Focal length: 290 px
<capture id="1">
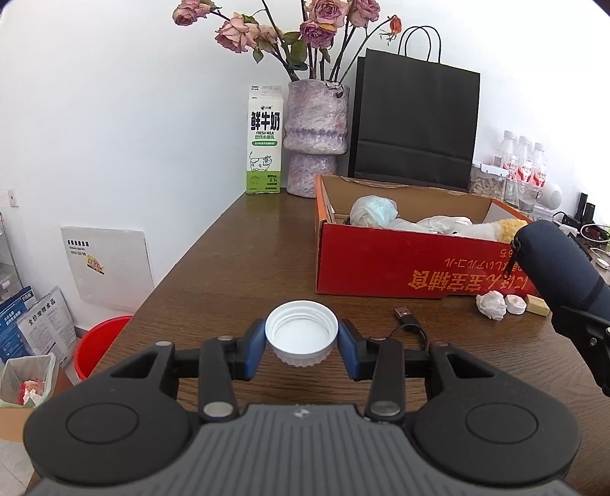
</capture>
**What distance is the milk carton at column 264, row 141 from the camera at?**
0.536 metres

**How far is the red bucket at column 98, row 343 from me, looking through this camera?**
0.716 metres

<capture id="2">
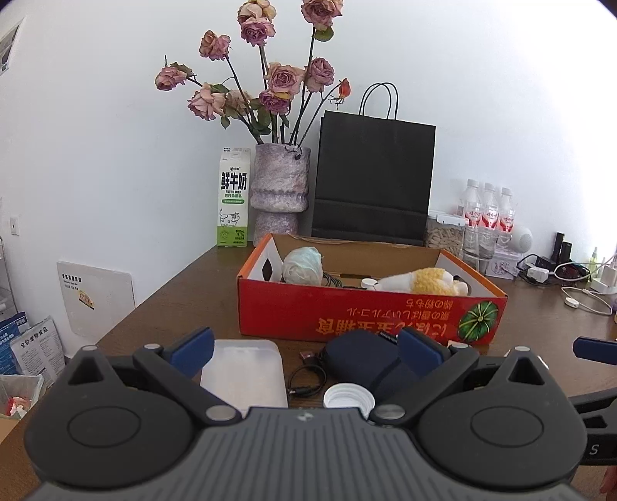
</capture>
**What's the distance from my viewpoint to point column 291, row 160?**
0.567 metres

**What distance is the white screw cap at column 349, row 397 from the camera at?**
0.208 metres

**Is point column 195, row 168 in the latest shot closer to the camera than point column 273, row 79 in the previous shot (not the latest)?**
no

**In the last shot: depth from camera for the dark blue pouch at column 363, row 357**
0.238 metres

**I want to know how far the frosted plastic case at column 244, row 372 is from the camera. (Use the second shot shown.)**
0.196 metres

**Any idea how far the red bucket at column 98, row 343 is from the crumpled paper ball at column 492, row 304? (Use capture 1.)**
1.017 metres

